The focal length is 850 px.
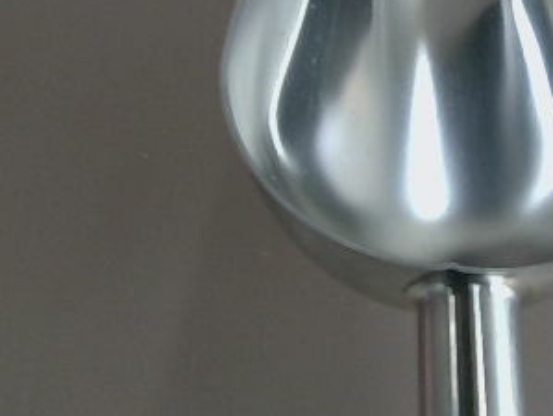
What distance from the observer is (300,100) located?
0.190 m

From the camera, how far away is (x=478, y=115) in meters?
0.189

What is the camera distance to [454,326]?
126mm

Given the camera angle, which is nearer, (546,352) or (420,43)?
(420,43)

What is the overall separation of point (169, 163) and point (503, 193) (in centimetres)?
23.5

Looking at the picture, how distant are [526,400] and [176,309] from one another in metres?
0.161

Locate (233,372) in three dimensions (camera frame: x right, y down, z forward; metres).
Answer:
(-0.018, 0.073, 0.394)

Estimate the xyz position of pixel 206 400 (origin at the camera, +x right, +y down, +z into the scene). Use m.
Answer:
(-0.030, 0.085, 0.396)

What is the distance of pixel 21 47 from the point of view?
0.411m

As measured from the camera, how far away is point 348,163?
7.46 inches

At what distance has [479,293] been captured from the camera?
0.418 feet

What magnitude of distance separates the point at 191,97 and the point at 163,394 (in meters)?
0.134

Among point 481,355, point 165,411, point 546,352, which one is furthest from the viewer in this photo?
point 165,411

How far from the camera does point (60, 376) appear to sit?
1.332 feet

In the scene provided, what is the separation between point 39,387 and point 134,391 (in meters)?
0.042

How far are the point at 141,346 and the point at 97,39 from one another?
0.141 meters

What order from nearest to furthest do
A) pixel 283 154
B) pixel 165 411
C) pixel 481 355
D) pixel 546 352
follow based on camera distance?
pixel 481 355, pixel 283 154, pixel 546 352, pixel 165 411

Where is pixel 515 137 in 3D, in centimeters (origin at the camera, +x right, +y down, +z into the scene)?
(5.4, -1.6, 18.7)

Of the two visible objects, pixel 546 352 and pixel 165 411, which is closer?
pixel 546 352

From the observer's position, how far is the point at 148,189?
0.401 meters

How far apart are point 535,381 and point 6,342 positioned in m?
0.237

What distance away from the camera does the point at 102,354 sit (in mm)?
403

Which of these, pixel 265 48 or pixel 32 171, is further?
pixel 32 171
